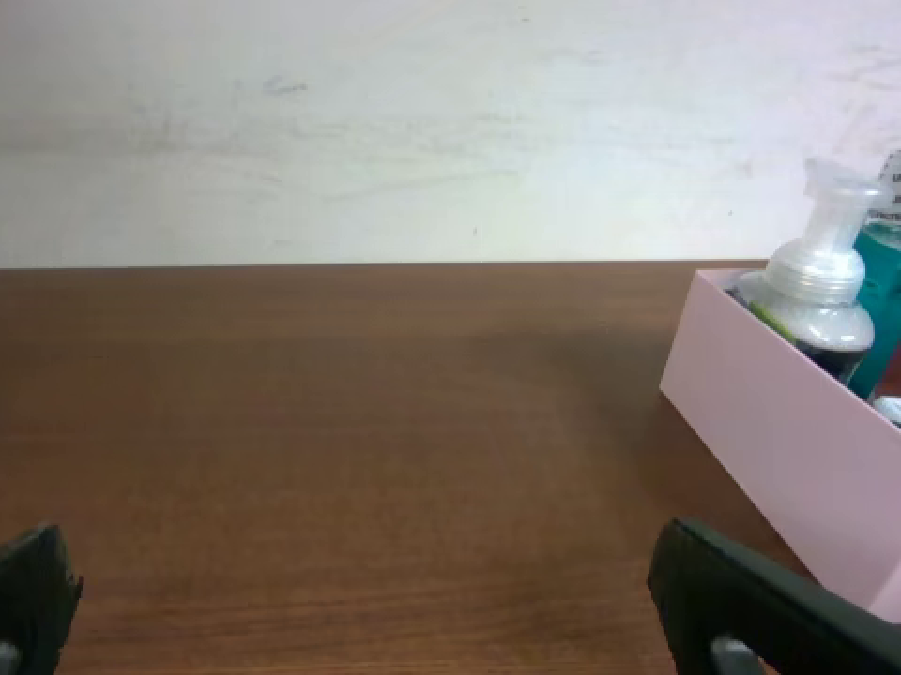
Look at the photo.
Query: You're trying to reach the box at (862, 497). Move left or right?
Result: right
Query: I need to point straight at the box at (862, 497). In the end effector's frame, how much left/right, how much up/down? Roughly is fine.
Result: 0.22 meters to the right; 0.11 meters down
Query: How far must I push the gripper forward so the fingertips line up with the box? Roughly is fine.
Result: 0.14 meters
